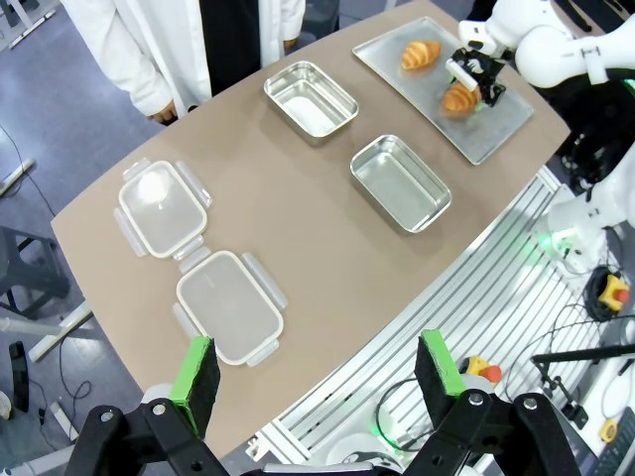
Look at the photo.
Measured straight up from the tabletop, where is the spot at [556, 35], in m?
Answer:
0.335 meters
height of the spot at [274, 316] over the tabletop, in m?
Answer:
0.000 meters
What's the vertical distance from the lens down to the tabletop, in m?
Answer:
0.632 meters
